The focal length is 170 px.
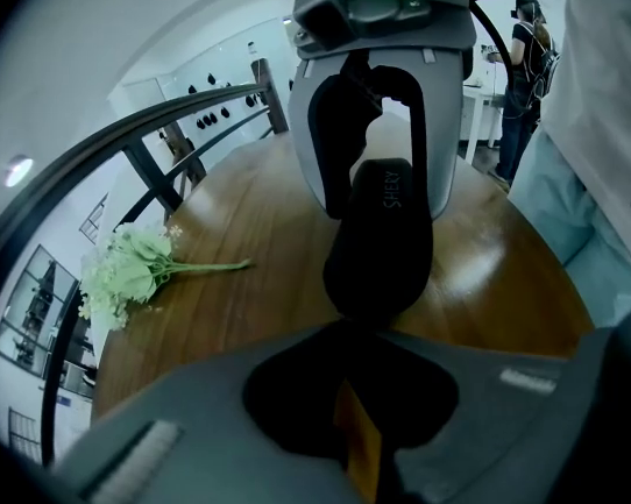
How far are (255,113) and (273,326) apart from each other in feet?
4.999

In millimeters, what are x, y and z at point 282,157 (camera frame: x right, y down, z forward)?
(-81, -215, 370)

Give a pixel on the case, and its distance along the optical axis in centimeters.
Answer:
(380, 252), 8.8 centimeters

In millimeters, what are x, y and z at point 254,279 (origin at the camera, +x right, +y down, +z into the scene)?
(-60, 28, 170)

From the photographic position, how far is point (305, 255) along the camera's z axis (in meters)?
0.170

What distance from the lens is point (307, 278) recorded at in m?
0.154

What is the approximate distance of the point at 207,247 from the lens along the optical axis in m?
0.229

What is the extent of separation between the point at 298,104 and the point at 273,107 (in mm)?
1860

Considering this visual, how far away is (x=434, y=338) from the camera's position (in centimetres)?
9.4

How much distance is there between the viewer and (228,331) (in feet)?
0.470

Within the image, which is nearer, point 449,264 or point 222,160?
point 449,264

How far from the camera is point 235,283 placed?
17.5 cm

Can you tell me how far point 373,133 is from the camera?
0.323m

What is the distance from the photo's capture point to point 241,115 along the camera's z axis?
2.951 meters

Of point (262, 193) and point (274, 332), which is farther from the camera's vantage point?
point (262, 193)

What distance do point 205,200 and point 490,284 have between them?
18.22 inches

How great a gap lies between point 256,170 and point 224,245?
8.78 inches

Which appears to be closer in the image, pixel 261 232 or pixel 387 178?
pixel 387 178
